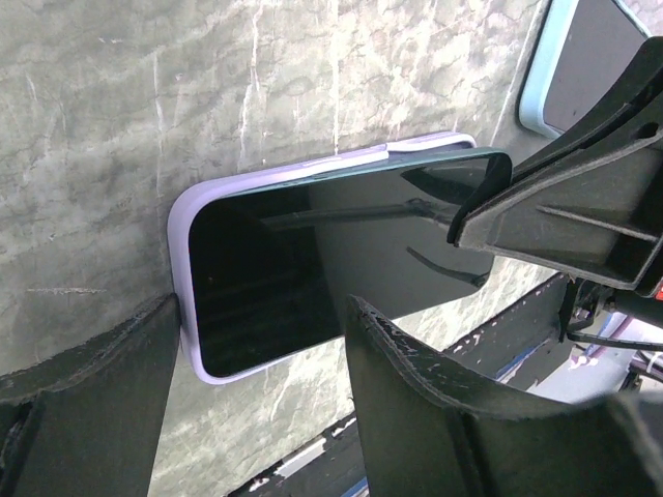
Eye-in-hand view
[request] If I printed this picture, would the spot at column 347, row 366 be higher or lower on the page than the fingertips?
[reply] The spot at column 347, row 366 is lower in the picture.
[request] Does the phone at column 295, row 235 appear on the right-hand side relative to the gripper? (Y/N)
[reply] Y.
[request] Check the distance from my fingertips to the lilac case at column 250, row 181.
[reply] 4.0 centimetres in a straight line.
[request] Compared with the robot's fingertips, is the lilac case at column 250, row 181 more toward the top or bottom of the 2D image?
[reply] The lilac case at column 250, row 181 is nearer the top of the 2D image than the robot's fingertips.
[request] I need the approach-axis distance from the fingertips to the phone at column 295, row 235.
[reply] About 2.4 centimetres, forward only.
